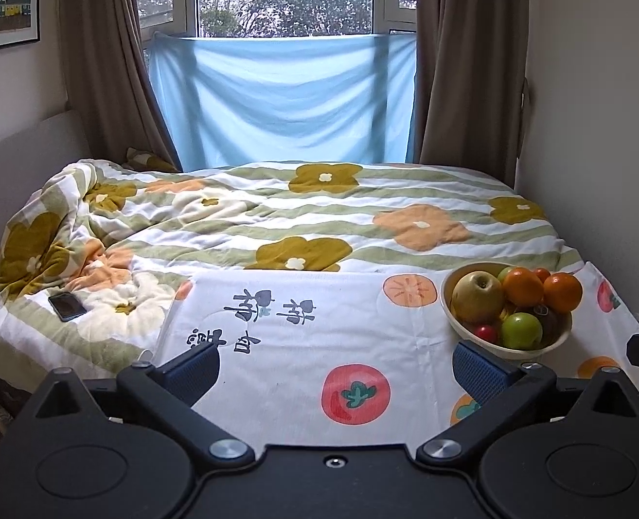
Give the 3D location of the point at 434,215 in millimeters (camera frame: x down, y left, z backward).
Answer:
(-142, -366, -1116)

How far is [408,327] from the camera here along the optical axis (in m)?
0.46

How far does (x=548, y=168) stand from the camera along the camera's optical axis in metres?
1.24

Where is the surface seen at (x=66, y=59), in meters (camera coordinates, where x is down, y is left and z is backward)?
(-0.973, 1.252, -1.248)

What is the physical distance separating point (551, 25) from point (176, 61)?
5.537 ft

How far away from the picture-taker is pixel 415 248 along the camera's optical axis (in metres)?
0.96

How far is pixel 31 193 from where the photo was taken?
106.2 cm

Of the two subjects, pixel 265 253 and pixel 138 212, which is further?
pixel 138 212

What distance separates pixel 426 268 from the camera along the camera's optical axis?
34.96 inches

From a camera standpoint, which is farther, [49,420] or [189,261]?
[189,261]

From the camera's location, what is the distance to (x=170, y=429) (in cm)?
6.9

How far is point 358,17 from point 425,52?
1.167 ft

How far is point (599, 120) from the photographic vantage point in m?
0.88

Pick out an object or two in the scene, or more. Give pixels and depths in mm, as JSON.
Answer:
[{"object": "flowered quilt", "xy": [292, 217], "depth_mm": 1139}, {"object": "phone", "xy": [65, 307], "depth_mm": 773}, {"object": "bowl", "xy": [557, 345], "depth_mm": 370}]

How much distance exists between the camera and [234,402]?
0.37 metres

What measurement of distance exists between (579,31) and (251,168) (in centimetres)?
140.9

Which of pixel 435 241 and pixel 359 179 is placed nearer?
pixel 435 241

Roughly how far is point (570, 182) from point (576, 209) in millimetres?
111
